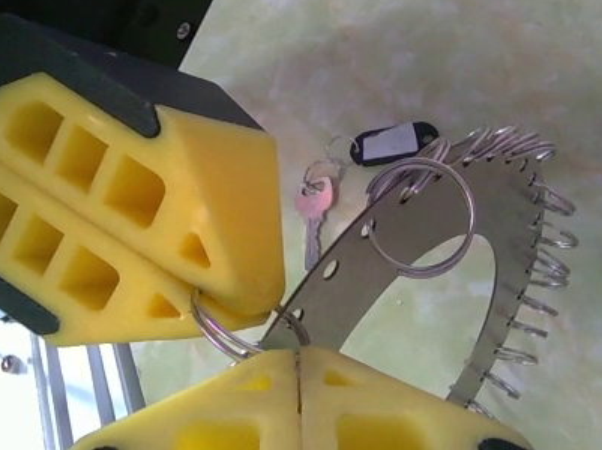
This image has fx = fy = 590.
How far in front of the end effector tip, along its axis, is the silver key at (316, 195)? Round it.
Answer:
21 cm.
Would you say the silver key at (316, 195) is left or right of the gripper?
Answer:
Should be right.
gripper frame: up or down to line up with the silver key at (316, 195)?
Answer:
Shift down.
